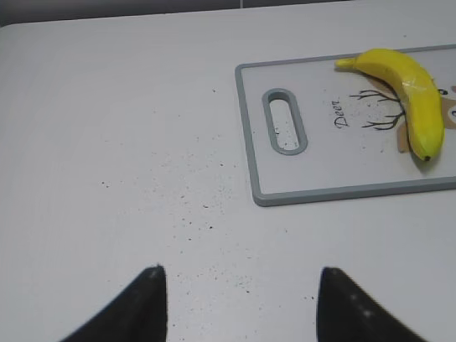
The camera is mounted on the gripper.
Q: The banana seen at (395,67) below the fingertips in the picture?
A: No.
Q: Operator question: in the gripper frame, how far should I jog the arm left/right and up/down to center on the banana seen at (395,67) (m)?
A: Shift 0.181 meters to the right and 0.036 meters up.
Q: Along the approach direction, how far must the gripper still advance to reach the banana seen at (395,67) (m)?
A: That'd be 0.398 meters.
